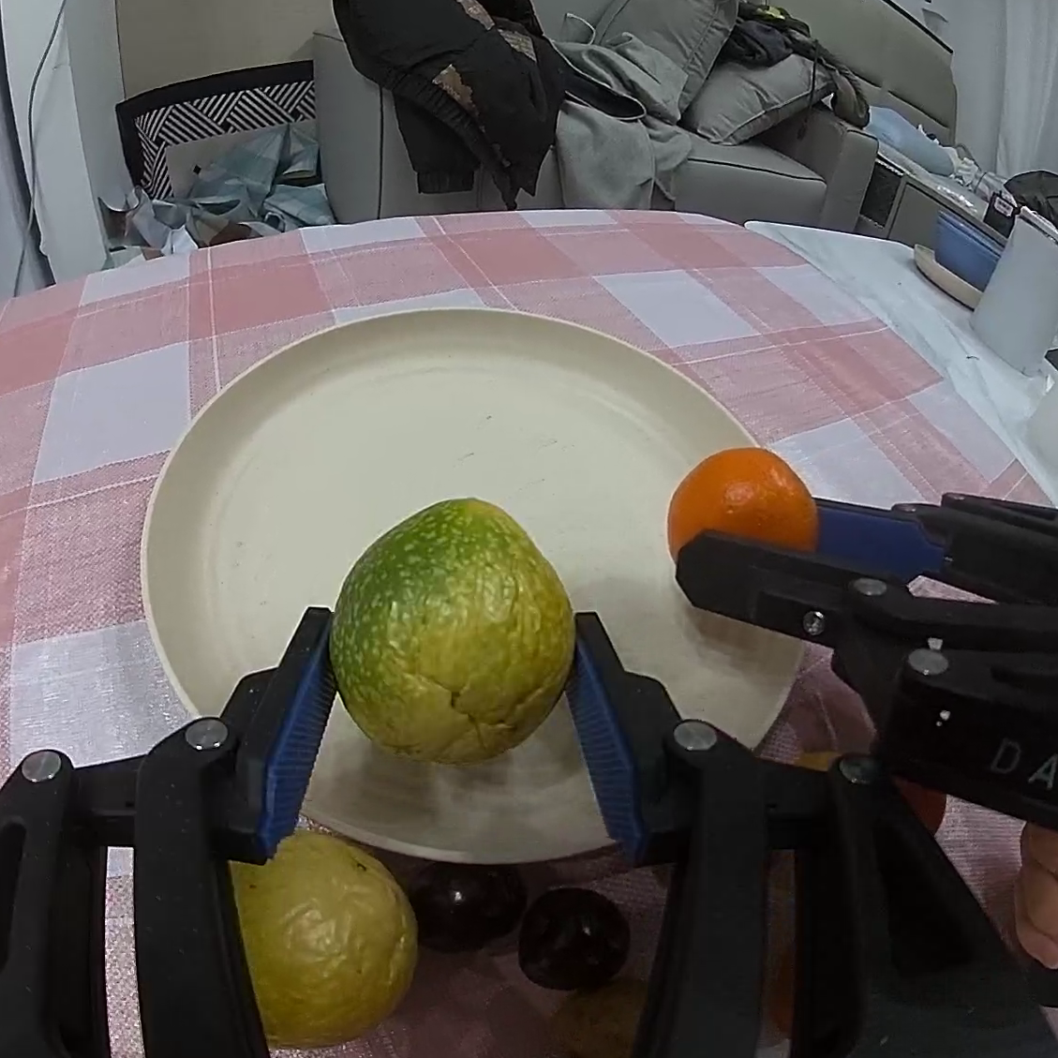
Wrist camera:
The width of the green-yellow fruit at x=454, y=633 is 0.045 meters.
Going straight from the cream plate at x=370, y=422 to the green-yellow fruit at x=454, y=633 covers 0.128 meters.
